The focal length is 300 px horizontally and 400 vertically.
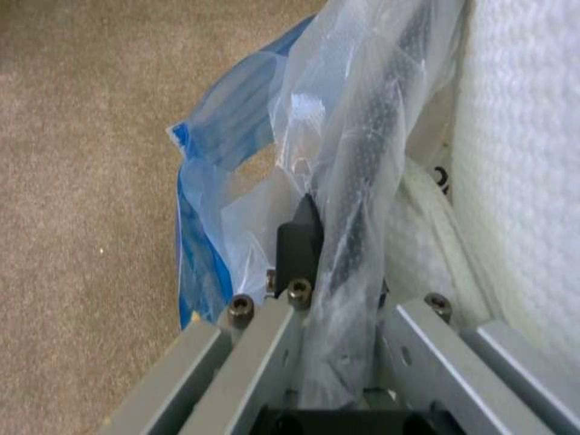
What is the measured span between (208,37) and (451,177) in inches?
20.25

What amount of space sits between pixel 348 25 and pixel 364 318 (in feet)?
0.329

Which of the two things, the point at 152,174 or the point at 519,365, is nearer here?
the point at 519,365

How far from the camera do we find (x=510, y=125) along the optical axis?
0.322ft

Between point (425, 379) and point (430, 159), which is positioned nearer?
point (425, 379)

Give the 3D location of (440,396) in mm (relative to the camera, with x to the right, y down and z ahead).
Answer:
(38, 33, 73)

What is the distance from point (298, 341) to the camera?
94mm

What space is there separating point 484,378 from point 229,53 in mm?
557

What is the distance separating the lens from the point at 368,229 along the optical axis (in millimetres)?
101

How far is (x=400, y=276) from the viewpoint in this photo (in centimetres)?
12.1

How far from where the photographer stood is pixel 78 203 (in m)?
0.429

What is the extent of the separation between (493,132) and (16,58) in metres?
0.634

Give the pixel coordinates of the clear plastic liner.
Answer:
(356, 182)

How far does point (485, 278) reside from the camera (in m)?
0.111

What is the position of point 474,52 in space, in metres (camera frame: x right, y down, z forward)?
(0.071, -0.048, 0.112)

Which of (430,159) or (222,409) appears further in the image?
(430,159)

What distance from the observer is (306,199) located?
0.141m

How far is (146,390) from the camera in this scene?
2.65 inches
